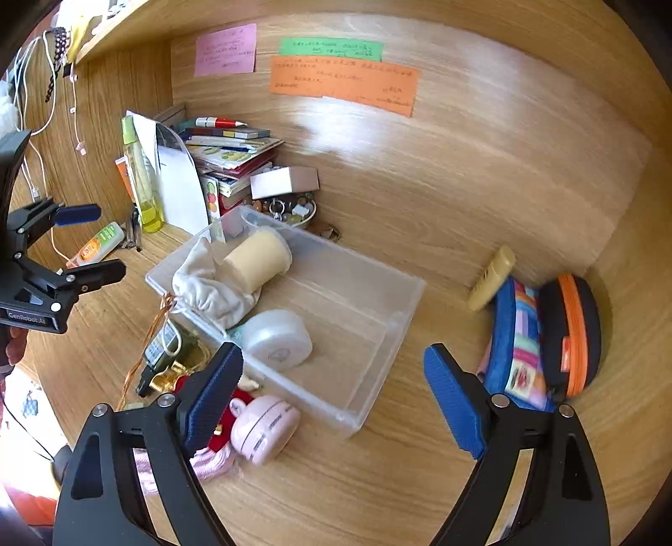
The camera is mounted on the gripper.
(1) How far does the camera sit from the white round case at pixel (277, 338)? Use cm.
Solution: Estimated at 21.2 cm.
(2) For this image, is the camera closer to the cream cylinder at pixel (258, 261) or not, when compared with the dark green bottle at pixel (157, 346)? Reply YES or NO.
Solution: NO.
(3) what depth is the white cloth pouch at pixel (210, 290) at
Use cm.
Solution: Somewhere near 23.3 cm.
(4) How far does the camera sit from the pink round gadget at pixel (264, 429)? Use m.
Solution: It's roughly 0.160 m from the lens.
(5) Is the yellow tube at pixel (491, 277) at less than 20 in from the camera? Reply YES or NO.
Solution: YES.
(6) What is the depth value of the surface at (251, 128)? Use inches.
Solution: About 13.2 in from the camera.
